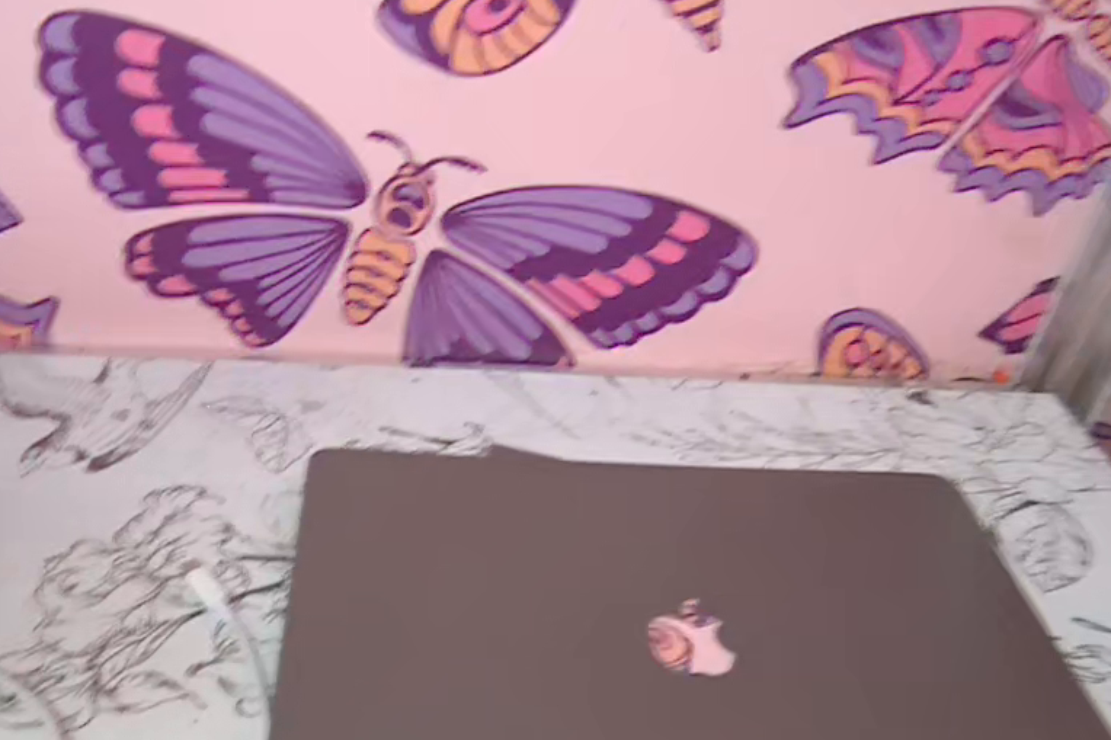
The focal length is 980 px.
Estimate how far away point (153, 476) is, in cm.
45.1
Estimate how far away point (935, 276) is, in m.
0.564
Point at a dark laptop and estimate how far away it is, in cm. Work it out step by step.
Pixel: (694, 705)
Edge pixels: (279, 692), (1091, 706)
Apparent size = sqrt((1091 - 279)^2 + (706 - 692)^2) = 812 px
True size ≈ 30.0 cm
Distance = focal length * true size / apparent size = 980 * 30.0 / 812 = 36.2 cm
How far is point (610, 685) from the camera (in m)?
0.357
